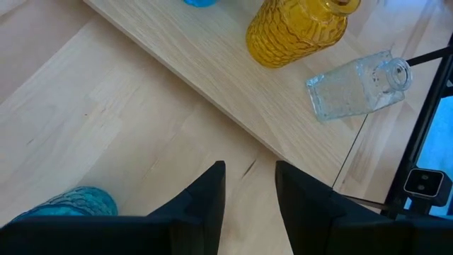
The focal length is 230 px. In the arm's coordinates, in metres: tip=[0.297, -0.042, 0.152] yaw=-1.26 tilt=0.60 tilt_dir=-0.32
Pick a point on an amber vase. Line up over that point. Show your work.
Amber vase: at (296, 27)
Spot straight below the gripper: (184, 163)
Error right in the picture ~ 0.063 m
Error up in the picture ~ 0.110 m
Picture right, in the arm's axes = (cos(yaw), sin(yaw)) = (cos(-1.26), sin(-1.26)) = (0.306, -0.952)
Picture up, in the arm's axes = (-sin(yaw), cos(yaw)) = (0.952, 0.306)
Move = error right * picture right + error up * picture up = 0.063 * (0.306, -0.952) + 0.110 * (0.952, 0.306) = (0.124, -0.026) m
New position = tip + move = (0.297, -0.042) + (0.124, -0.026) = (0.421, -0.068) m
Length of the move = sqrt(0.124**2 + (-0.026)**2) = 0.127 m
Already lined up (within 0.02 m)? 0.127 >= 0.02, so no
